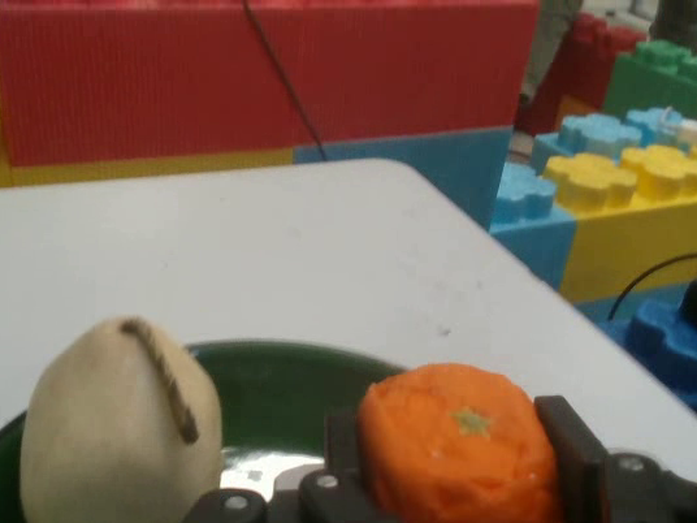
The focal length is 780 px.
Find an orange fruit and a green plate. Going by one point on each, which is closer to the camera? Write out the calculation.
Orange fruit: pixel (458, 449), depth ≈ 16.9 cm
Green plate: pixel (277, 390), depth ≈ 34.7 cm
Depths: 16.9 < 34.7
Closer to the camera: orange fruit
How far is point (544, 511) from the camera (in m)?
0.162
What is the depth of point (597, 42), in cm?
207.0
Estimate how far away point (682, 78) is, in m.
1.833
